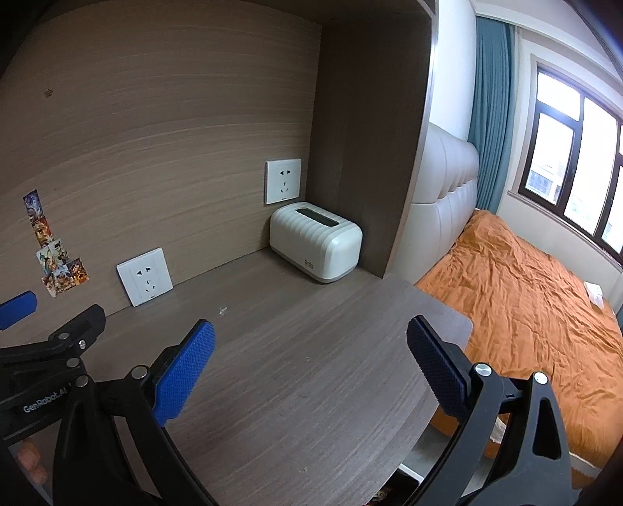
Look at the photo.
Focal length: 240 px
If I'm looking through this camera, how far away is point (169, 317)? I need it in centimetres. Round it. 33 centimetres
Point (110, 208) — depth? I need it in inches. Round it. 10 inches
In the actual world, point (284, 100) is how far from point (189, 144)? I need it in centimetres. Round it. 20 centimetres
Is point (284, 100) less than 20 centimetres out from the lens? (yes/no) no
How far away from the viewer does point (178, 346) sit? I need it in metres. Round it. 0.08 metres
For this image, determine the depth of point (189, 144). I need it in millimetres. 297 millimetres
